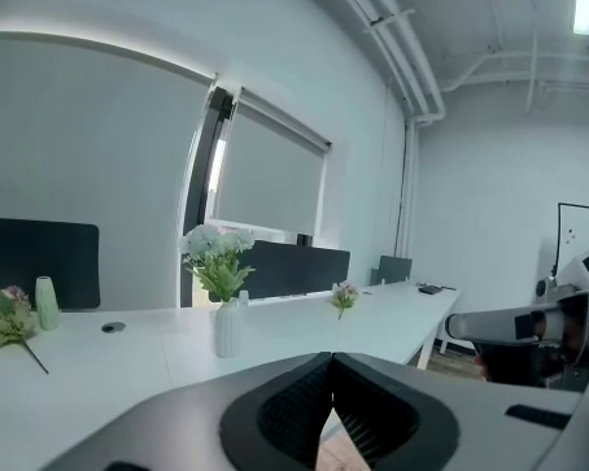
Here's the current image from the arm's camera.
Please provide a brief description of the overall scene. The photo shows an indoor room with pale walls, covered windows and exposed pipes near the ceiling. A long white work surface with dark divider panels holds artificial-looking flowers and vases. Part of a gripper is visible in the foreground, and a robotic arm appears at the right.
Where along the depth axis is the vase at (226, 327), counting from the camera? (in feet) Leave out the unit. 1.2
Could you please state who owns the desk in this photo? The photo does not show who owns the desk, so I cannot tell.
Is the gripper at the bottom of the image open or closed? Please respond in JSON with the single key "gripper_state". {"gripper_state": "closed"}
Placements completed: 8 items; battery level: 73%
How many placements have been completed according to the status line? According to the status line, 8 items have been placed.
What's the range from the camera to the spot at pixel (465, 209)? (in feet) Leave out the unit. 5.5
